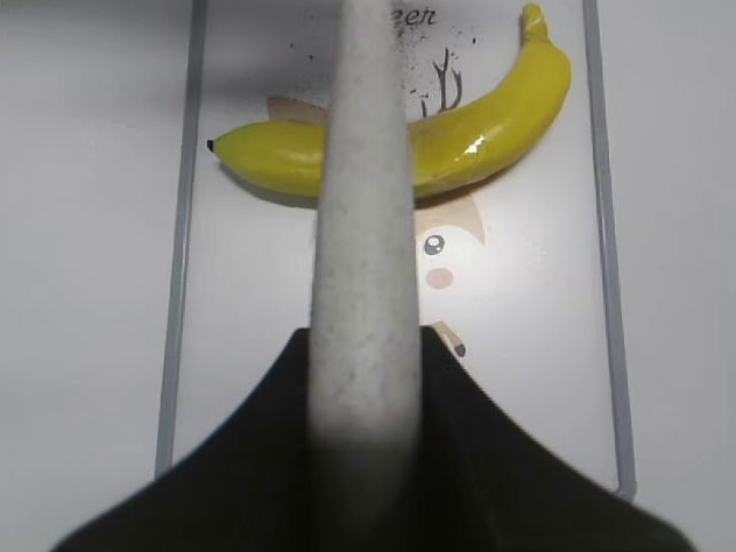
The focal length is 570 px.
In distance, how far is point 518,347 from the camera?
28.6 centimetres

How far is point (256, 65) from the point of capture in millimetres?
321

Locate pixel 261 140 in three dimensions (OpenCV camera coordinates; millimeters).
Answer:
(-52, -66, 277)

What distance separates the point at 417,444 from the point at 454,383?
1.1cm

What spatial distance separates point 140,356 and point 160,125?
12.8cm

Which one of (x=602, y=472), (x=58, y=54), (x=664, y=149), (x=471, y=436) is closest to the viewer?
(x=471, y=436)

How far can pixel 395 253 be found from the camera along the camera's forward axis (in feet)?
0.298

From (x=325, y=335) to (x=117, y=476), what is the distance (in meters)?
0.249

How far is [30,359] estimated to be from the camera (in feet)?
0.988

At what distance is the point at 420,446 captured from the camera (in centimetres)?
9.0

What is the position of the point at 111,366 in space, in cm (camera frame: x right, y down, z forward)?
(-13.2, 4.6, 29.8)

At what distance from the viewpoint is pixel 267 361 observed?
291 mm

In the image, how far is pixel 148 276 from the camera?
1.000 feet

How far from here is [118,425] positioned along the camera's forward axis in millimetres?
293

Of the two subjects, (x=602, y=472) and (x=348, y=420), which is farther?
(x=602, y=472)

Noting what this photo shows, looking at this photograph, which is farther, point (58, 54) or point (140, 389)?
point (58, 54)

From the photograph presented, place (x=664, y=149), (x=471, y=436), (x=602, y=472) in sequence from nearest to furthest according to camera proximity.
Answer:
(x=471, y=436) < (x=602, y=472) < (x=664, y=149)

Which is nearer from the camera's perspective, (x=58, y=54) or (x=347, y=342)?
(x=347, y=342)

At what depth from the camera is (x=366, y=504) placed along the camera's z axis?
8.2 cm

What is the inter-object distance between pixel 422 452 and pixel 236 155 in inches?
8.72

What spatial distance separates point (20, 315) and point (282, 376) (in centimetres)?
26.8

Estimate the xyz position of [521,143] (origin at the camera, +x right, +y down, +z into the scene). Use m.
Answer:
(0.074, -0.064, 0.276)

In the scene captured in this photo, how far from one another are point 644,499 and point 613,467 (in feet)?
0.065
